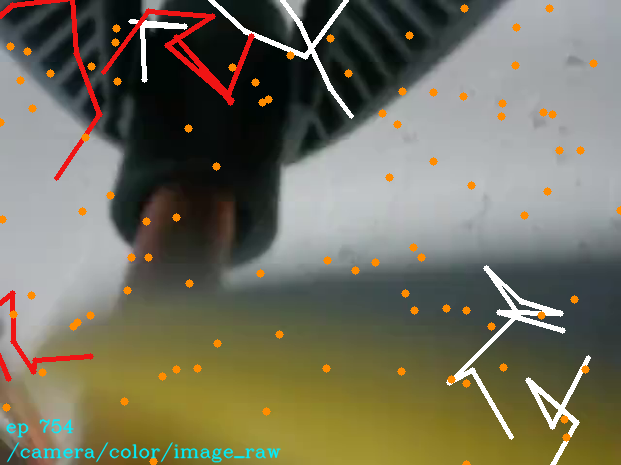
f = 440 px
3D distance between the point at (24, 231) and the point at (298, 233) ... 17.4 cm
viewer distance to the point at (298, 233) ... 29.8 cm
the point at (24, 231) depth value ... 28.0 cm
